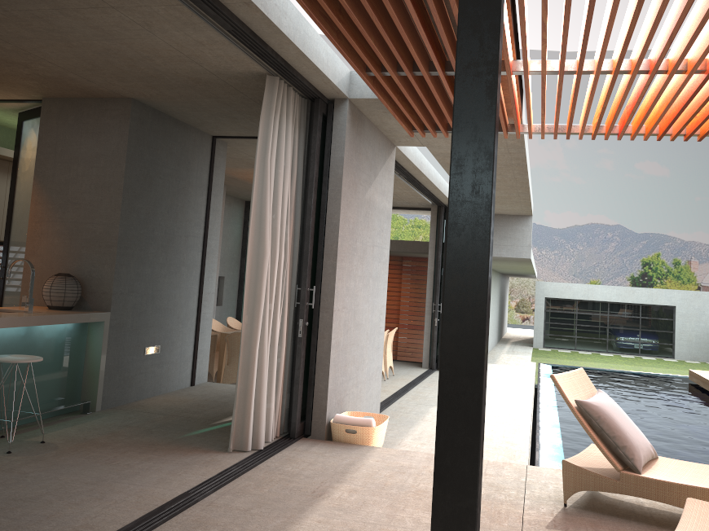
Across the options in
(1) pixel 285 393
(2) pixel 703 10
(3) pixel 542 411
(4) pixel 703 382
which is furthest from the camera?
(4) pixel 703 382

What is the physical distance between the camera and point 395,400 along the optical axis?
10.3 metres

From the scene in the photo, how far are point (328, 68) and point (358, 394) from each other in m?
3.33

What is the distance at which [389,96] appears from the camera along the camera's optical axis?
18.9ft

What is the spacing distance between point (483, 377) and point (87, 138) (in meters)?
5.97

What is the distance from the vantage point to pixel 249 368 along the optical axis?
221 inches

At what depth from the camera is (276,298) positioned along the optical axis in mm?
5921

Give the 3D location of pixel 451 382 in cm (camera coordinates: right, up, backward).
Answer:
(27, -32, -201)

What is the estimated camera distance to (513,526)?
4.33 metres

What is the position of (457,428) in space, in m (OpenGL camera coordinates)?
(0.28, -0.44, -2.00)

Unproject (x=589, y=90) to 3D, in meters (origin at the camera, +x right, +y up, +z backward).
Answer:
(1.68, 1.25, -5.05)

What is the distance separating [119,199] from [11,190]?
5.99 feet

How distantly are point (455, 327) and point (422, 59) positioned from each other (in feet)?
9.74

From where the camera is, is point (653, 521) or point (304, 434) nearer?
point (653, 521)

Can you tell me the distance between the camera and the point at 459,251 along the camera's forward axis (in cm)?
202

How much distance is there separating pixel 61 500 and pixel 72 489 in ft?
0.73

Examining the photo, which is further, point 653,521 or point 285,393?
point 285,393

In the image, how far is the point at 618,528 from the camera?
174 inches

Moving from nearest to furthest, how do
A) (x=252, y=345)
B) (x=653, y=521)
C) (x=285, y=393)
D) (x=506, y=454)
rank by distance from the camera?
(x=653, y=521) → (x=252, y=345) → (x=285, y=393) → (x=506, y=454)

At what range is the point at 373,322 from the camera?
7.81 m

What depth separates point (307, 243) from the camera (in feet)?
20.2

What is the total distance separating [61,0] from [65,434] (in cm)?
332
